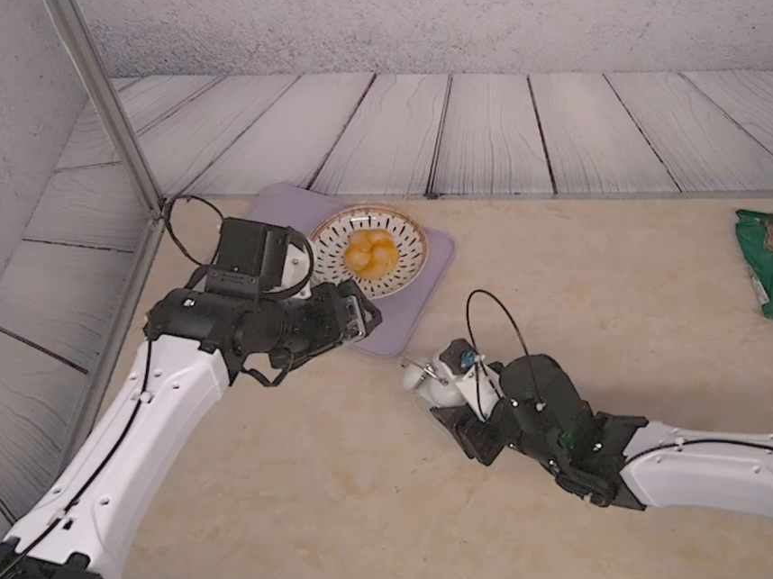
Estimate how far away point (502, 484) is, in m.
0.90
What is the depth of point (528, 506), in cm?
87.7
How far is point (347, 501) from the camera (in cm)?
88.6
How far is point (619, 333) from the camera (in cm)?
106.1
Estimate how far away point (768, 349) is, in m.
1.03
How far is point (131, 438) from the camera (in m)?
0.47
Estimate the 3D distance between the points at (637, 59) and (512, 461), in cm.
63.5
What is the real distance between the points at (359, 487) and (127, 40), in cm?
74.3
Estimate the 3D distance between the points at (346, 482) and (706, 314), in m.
0.60
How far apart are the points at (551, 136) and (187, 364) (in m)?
0.80
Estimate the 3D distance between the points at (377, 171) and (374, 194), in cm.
5.7
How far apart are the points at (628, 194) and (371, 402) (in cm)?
61.9
